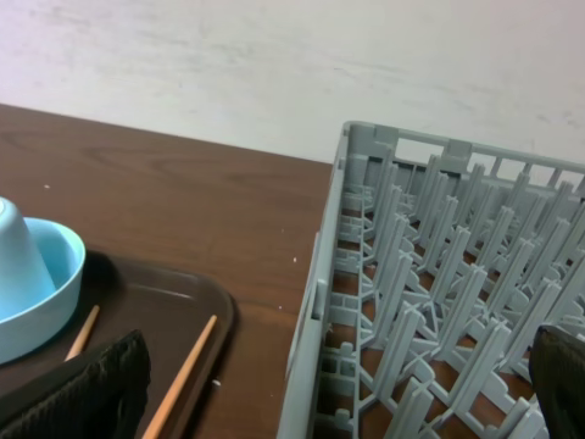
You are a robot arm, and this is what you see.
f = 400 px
> what side of the chopstick near x=167, y=404 is the gripper on, horizontally speaking, in this image?
right
> moving the gripper 20 cm forward: do the fingertips end up short of the chopstick near x=167, y=404?
no
